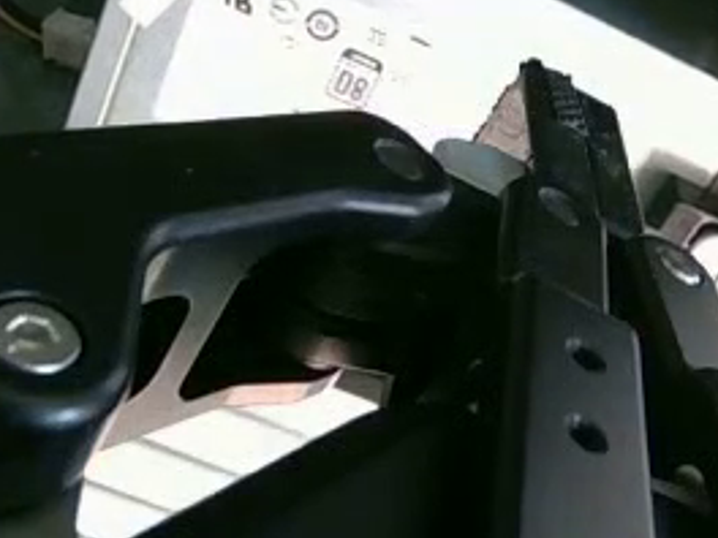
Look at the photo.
Which lies at a shorter distance from the camera: the point at x=542, y=17 or the point at x=303, y=313? Use a full sentence.
Measured from the camera, the closer of the point at x=542, y=17 and the point at x=303, y=313 is the point at x=303, y=313.
Which lies at a shorter distance from the camera: the point at x=36, y=91 or the point at x=618, y=474? Use a full sentence.
Measured from the camera, the closer of the point at x=36, y=91 and the point at x=618, y=474 is the point at x=618, y=474.
Distance of the point at x=613, y=338 from the lens? (in m) Use a full sentence.
Looking through the camera, the point at x=613, y=338 is about 0.096 m away.
Please give distance of the point at x=542, y=17 from the point at x=118, y=319. (in m) Use a full sentence.
The point at x=118, y=319 lies at a distance from the point at x=542, y=17 of about 0.147 m.
Between the point at x=235, y=202 and the point at x=618, y=474, how far is it? (in m) Use a full sentence.
The point at x=235, y=202 lies at a distance from the point at x=618, y=474 of about 0.041 m.
More than 0.1 m between the camera and the point at x=118, y=319? Write 1 for yes and 0 for no.
0
